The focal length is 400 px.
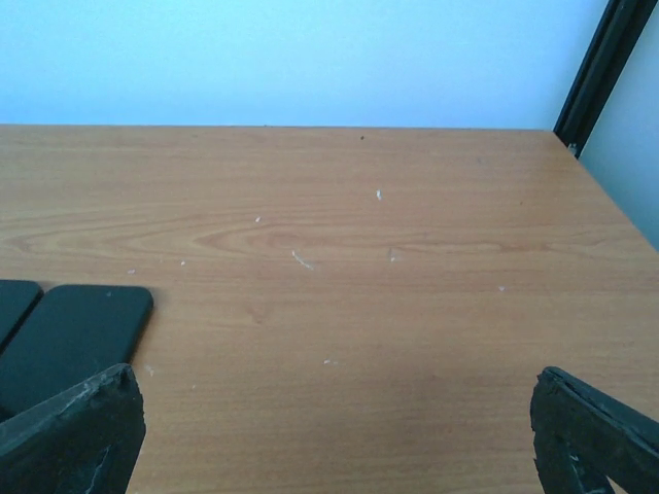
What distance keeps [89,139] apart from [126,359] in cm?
30.1

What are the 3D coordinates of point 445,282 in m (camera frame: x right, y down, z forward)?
(0.080, 0.026, 0.279)

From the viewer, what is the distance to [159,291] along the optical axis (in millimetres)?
270

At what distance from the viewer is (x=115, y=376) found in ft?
0.283

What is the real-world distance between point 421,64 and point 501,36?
8.6cm

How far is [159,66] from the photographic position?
1.443ft

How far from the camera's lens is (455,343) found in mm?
243

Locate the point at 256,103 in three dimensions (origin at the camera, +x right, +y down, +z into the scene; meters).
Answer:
(-0.084, -0.165, 0.469)

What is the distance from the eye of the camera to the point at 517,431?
0.203 m

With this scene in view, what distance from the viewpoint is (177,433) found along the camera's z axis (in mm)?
201

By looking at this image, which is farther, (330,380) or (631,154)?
(631,154)

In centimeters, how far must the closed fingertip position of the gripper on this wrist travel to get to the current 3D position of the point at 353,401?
13.0

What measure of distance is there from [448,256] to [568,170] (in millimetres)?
191

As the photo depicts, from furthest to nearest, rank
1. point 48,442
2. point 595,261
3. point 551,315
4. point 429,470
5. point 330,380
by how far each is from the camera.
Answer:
1. point 595,261
2. point 551,315
3. point 330,380
4. point 429,470
5. point 48,442

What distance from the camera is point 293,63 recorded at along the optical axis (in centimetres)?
43.8

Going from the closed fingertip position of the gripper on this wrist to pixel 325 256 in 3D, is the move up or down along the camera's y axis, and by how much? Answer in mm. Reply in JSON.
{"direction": "up", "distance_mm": 24}

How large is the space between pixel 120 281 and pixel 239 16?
29.3cm

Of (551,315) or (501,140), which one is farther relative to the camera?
(501,140)

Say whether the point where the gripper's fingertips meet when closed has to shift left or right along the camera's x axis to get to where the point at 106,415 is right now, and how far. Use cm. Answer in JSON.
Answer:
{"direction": "left", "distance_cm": 4.7}

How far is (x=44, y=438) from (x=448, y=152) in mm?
406

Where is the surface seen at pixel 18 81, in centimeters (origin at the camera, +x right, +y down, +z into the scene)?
(-35.2, -18.5, 45.1)

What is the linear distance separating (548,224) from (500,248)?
5.8 centimetres

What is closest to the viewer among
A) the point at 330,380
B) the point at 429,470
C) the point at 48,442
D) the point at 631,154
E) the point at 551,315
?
the point at 48,442

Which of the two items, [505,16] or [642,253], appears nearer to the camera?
[642,253]

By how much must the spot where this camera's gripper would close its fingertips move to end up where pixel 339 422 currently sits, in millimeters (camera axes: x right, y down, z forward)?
(4, 59, 111)

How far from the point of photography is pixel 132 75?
0.447 meters

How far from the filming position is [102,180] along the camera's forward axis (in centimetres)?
36.7
